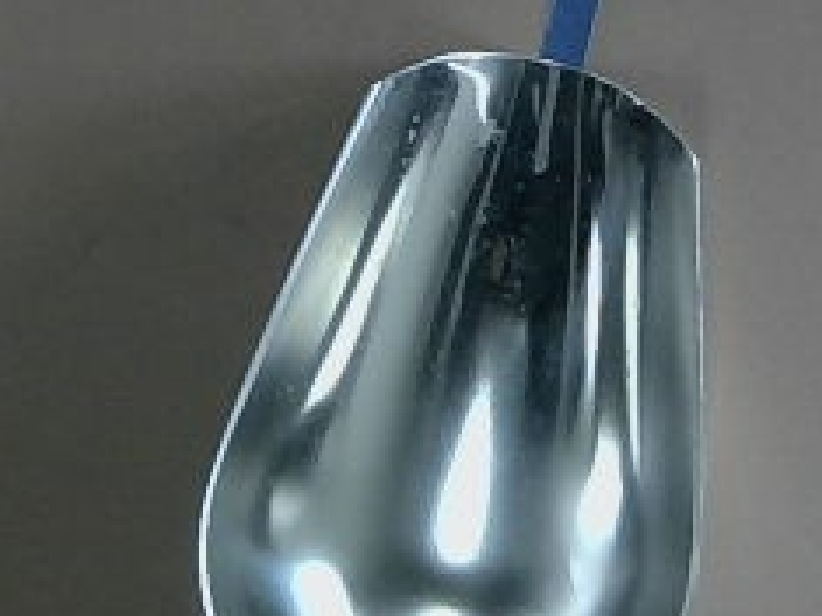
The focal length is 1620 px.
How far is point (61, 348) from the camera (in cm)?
35.9
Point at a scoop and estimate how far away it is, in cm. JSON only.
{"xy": [459, 467], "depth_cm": 32.8}
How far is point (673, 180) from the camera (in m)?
0.34
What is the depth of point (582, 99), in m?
0.34
